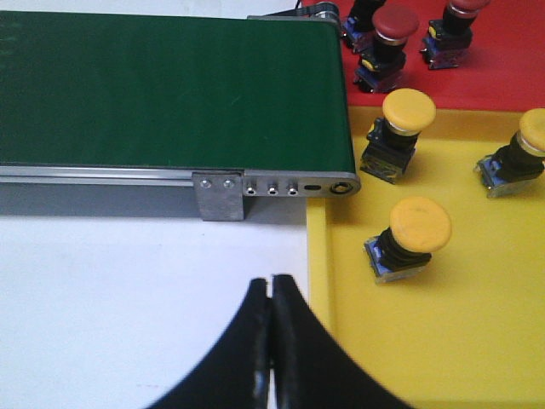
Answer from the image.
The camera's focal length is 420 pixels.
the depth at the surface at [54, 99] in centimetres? 30.2 centimeters, roughly.
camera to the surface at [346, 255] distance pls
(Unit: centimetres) Looks like 32.5 centimeters.
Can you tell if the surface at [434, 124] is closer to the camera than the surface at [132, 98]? no
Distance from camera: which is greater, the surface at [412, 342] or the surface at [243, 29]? The surface at [243, 29] lies farther out.
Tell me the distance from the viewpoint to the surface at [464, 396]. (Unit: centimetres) Its depth is about 27.8 centimeters.
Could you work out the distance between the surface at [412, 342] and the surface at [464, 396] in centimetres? They're about 4.4 centimeters apart.
